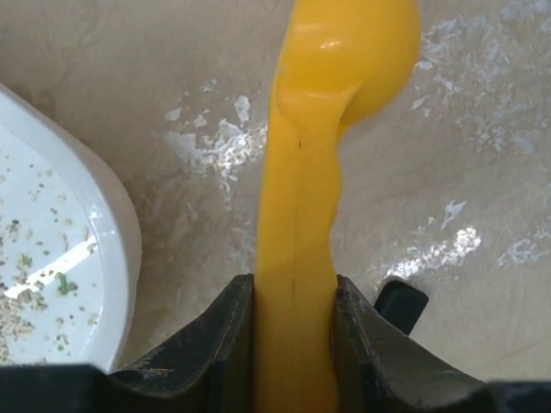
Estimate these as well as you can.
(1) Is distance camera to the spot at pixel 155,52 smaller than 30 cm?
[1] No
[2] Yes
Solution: 2
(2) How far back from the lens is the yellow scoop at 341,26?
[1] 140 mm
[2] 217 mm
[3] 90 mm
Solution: 1
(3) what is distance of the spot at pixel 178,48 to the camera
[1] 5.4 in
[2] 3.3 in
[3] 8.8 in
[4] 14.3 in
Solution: 3
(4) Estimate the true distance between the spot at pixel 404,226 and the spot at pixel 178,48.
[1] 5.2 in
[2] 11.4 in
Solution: 1
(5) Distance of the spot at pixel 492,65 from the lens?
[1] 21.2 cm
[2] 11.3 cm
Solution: 1
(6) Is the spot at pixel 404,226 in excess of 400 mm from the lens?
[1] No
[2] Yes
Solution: 1
